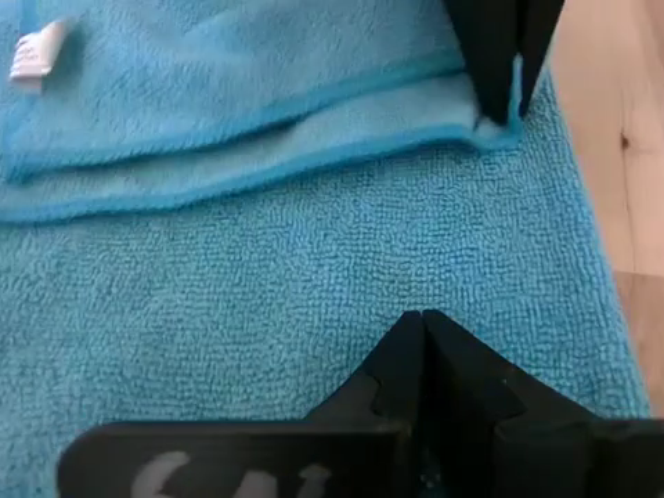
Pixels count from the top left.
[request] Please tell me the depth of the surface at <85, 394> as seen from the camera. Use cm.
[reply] 11.0
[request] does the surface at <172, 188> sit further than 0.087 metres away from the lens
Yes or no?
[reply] yes
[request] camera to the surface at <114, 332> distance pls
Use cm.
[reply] 11.7
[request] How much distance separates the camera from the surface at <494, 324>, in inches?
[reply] 4.1
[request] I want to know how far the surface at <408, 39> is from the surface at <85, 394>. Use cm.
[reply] 13.7
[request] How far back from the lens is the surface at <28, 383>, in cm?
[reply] 11.3
